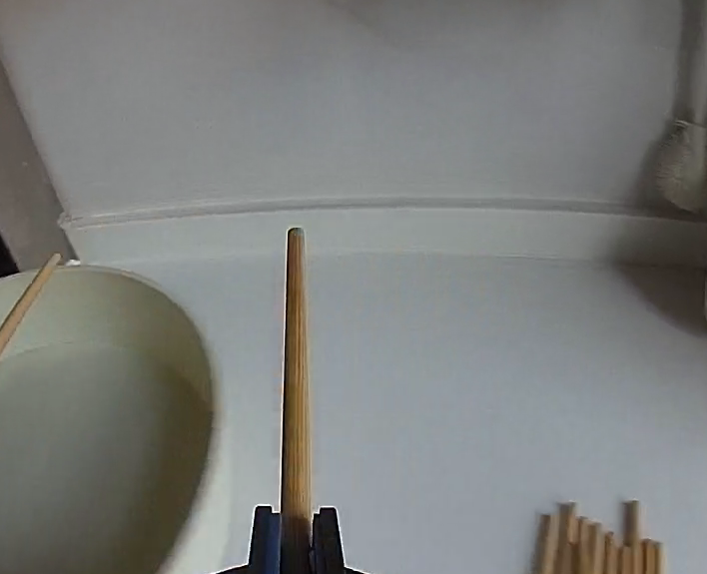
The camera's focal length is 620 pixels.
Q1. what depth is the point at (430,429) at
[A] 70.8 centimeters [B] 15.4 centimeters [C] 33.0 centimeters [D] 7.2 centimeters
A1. C

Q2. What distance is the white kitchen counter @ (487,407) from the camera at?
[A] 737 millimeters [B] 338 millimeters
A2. B

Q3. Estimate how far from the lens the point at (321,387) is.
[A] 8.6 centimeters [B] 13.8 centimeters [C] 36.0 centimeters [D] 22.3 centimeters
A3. C

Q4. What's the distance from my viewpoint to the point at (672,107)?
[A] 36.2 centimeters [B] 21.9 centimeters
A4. A

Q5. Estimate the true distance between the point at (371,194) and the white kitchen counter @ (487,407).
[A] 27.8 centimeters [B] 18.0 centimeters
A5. B

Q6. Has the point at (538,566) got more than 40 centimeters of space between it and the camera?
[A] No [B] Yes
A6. A

